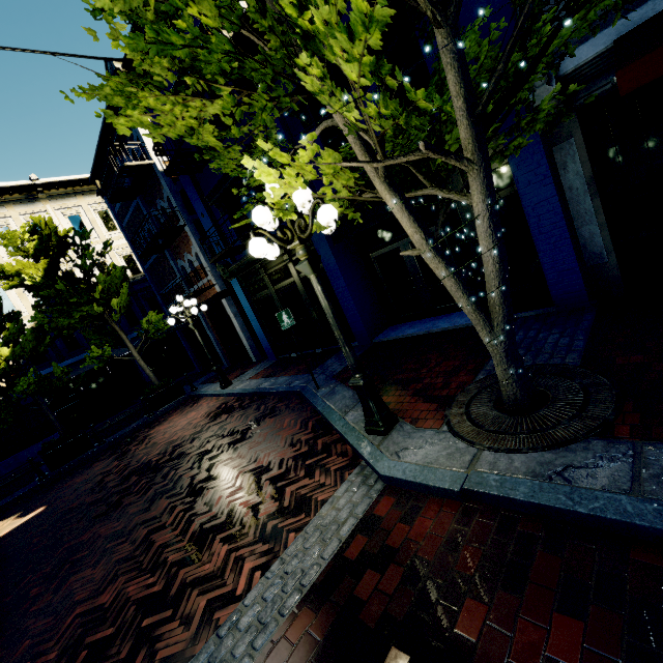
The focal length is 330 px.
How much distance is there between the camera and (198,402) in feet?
41.2

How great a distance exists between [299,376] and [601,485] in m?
7.36

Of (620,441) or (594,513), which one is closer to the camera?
(594,513)

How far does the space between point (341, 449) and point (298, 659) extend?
2.68m

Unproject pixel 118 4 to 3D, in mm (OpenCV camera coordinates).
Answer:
(-1683, -2584, 2621)

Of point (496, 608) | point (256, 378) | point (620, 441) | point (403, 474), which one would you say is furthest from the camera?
point (256, 378)

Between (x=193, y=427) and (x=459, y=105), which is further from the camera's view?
(x=193, y=427)

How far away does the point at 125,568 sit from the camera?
14.9 feet

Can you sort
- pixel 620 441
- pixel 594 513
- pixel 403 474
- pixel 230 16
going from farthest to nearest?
pixel 403 474, pixel 620 441, pixel 230 16, pixel 594 513

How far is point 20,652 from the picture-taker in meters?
3.89

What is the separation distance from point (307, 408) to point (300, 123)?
22.5 ft

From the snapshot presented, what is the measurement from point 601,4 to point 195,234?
13736 mm

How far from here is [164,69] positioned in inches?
133

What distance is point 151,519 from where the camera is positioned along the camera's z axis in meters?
5.54

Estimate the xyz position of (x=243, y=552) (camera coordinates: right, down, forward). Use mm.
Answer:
(-1014, 2563, 3842)

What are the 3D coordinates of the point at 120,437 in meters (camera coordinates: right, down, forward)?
(-7.84, 3.95, 12.33)

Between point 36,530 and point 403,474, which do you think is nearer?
point 403,474

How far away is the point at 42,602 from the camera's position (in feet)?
15.2

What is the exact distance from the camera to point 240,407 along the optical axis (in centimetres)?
948

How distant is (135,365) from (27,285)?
10.1m

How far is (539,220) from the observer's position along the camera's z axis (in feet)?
18.3

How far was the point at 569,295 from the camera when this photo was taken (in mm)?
5754

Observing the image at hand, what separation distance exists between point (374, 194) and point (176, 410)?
471 inches
